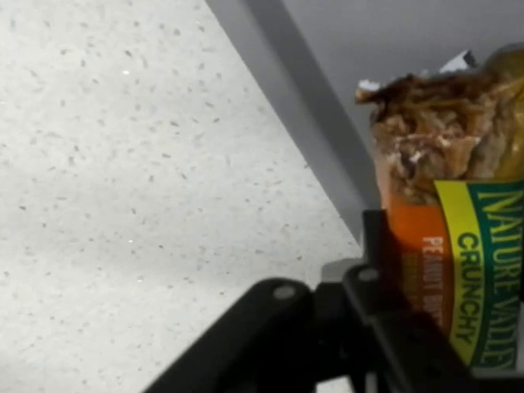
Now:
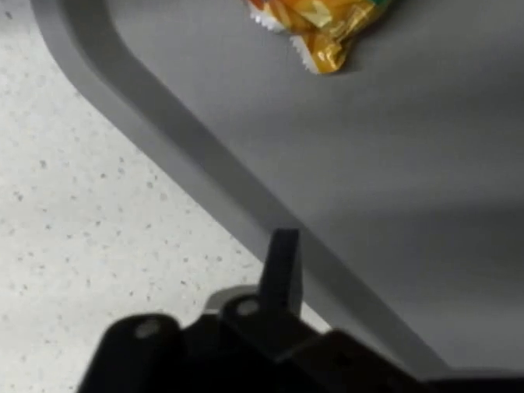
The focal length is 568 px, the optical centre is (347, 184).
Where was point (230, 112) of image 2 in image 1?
out of view
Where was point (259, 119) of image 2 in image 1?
out of view
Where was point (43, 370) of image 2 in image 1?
out of view
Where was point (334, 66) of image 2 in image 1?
out of view
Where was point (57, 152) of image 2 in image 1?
out of view
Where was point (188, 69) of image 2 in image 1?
out of view
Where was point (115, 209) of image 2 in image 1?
out of view
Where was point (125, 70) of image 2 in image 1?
out of view
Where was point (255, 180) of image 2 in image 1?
out of view
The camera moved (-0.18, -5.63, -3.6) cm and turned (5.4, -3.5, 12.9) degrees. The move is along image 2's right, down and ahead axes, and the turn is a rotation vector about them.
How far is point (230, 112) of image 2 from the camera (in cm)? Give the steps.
In image 1: out of view, so can't triangulate
Depth ≈ 23.1 cm
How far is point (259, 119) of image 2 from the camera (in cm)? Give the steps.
In image 1: out of view, so can't triangulate
Depth ≈ 23.2 cm
